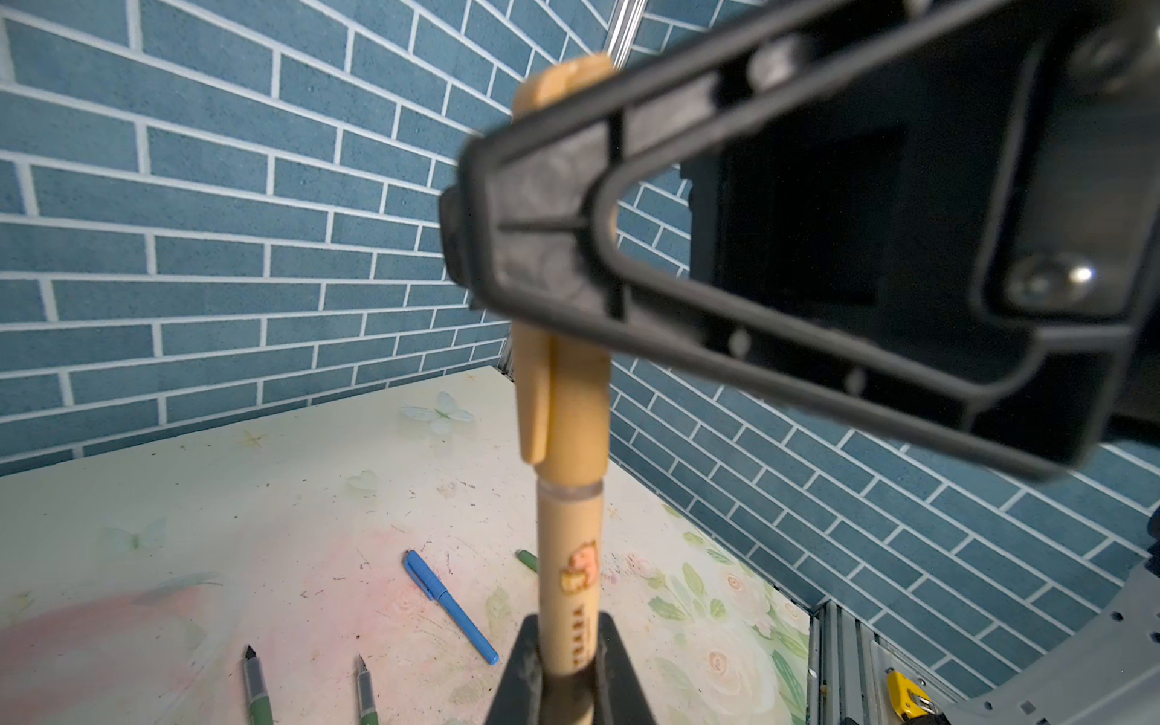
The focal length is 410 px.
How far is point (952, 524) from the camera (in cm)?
55.7
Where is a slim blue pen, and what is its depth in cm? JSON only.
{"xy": [417, 567], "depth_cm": 41.8}
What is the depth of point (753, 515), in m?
0.690
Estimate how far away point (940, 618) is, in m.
0.586
